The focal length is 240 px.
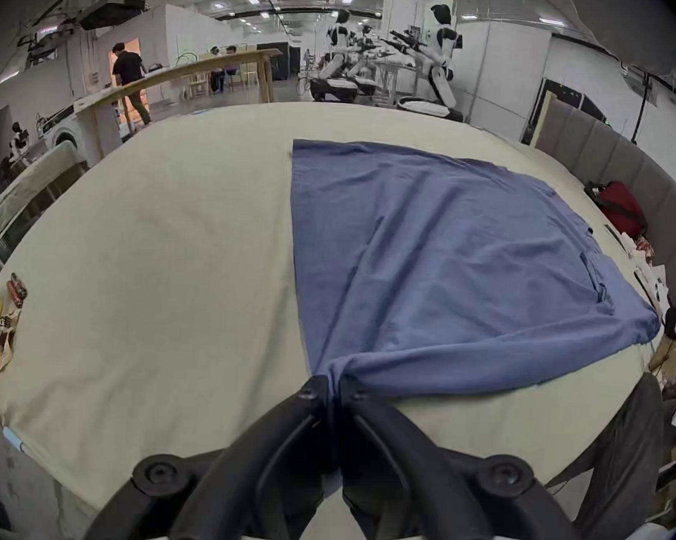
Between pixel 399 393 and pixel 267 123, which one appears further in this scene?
pixel 267 123

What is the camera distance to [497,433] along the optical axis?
0.367 feet

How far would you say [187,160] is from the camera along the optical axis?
38.4 centimetres

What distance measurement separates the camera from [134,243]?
0.712 feet

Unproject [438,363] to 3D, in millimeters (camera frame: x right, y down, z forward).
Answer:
(65, 60, 136)

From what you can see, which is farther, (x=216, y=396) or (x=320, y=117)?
(x=320, y=117)

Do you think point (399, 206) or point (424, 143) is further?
point (424, 143)

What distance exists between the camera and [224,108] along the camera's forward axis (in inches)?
30.54

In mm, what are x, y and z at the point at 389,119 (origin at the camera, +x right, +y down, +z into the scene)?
(172, -499, 676)

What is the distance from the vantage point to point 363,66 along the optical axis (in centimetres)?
343.0

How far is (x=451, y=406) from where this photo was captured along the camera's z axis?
0.127 meters

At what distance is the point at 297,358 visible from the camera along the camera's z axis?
0.153 m

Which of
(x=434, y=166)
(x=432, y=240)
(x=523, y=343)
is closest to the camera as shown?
(x=523, y=343)

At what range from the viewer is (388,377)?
0.130 meters

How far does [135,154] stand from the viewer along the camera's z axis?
46.3 cm

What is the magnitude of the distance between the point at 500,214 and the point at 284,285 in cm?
32.6

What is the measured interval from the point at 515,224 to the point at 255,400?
0.390 metres

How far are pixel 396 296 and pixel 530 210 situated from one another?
356 millimetres

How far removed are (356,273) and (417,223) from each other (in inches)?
4.30

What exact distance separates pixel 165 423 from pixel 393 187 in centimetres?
35.0

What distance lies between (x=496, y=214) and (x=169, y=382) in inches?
16.85

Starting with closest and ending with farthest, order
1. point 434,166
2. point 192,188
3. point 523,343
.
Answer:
point 523,343, point 192,188, point 434,166

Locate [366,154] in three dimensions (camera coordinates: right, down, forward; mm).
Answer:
(51, -200, 380)
